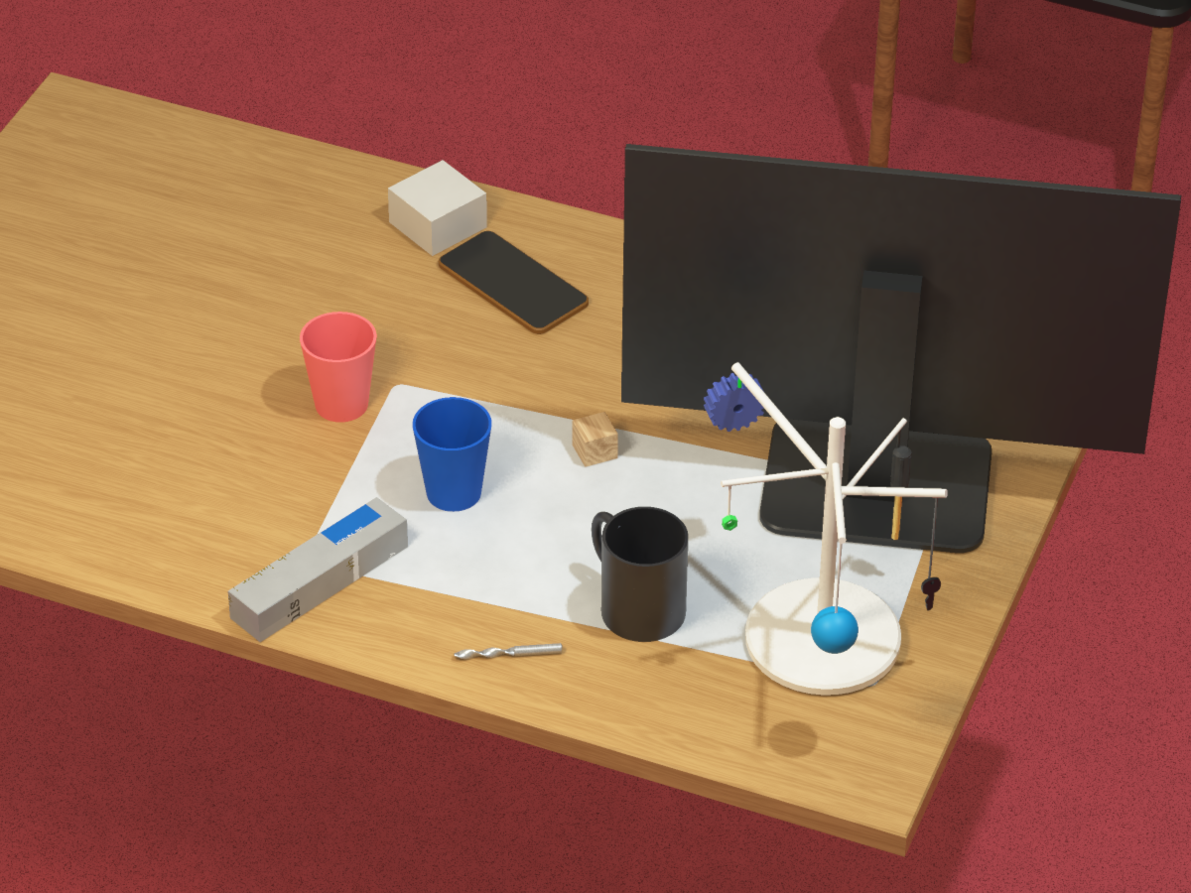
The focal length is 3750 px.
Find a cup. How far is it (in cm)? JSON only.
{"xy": [453, 450], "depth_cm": 360.9}
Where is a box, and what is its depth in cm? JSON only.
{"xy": [437, 207], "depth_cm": 395.1}
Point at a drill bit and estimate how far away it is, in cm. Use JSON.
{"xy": [512, 651], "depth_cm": 353.1}
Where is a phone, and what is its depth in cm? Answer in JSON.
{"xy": [513, 282], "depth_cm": 392.5}
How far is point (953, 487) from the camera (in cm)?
369.6
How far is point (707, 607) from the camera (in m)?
3.58
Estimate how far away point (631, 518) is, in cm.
354.5
